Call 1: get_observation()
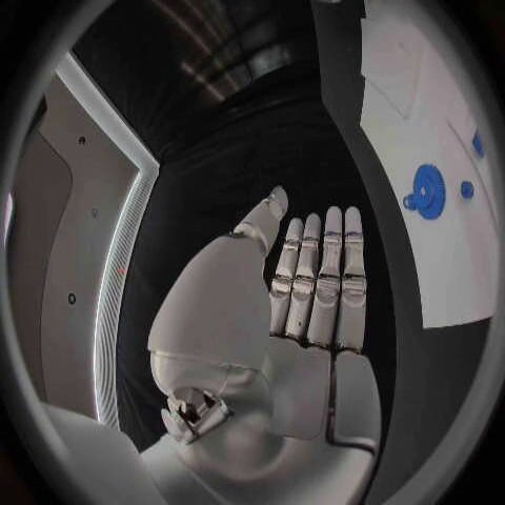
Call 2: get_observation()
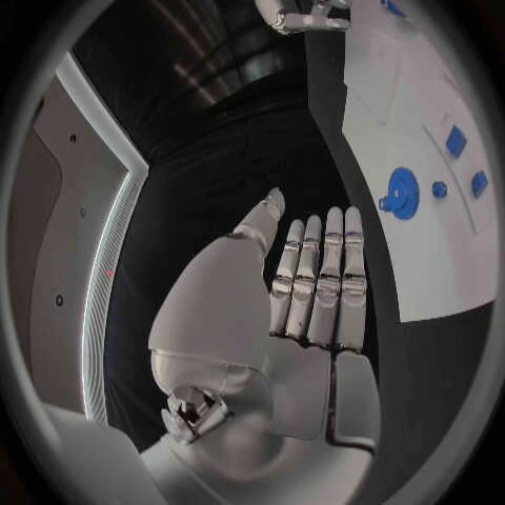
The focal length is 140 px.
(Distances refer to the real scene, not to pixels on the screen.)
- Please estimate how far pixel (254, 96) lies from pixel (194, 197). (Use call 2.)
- 87.8 cm.
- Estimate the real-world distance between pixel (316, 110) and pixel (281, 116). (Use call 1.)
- 28.2 cm.
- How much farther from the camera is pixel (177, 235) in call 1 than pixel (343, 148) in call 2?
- 65.9 cm.
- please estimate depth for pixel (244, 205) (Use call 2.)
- 80.0 cm.
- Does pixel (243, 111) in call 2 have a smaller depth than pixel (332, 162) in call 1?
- No.
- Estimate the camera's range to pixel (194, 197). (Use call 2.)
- 94.5 cm.
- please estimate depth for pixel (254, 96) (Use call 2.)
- 95.1 cm.
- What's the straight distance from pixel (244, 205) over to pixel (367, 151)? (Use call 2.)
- 66.0 cm.
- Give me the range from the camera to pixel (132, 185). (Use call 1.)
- 120.0 cm.
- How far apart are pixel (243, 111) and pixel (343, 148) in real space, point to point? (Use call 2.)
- 109.1 cm.
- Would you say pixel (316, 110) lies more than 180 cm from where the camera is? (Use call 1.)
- No.
